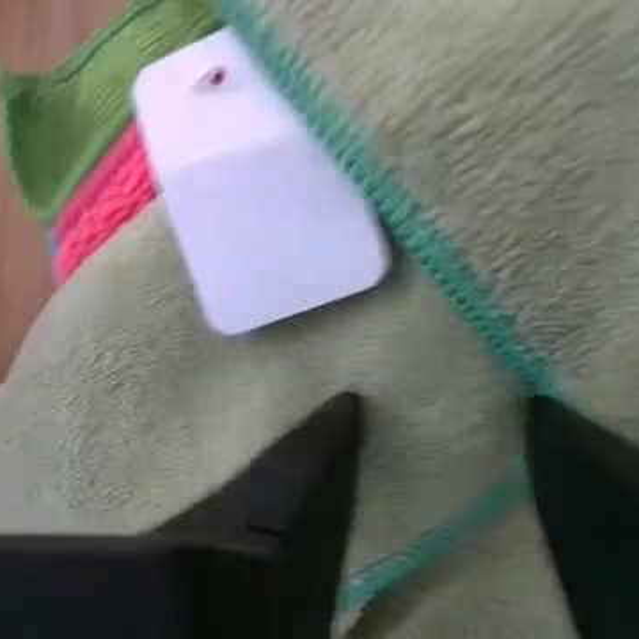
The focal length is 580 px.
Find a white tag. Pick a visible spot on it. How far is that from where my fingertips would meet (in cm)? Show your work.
Where the fingertips would meet: pixel (449, 425), depth: about 11.0 cm
White tag: pixel (260, 197), depth: about 10.3 cm
Ahead = object depth - fingertip depth = 10.3 - 11.0 = -0.7 cm
Right of the fingertips: about -3.4 cm
Down from the fingertips: about -4.2 cm
Distance = sqrt(ahead^2 + right^2 + down^2) = sqrt((-0.7)^2 + (-3.4)^2 + (-4.2)^2) = 5.4 cm
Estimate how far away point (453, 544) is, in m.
0.120
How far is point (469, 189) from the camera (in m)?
0.100
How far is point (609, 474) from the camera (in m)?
0.073
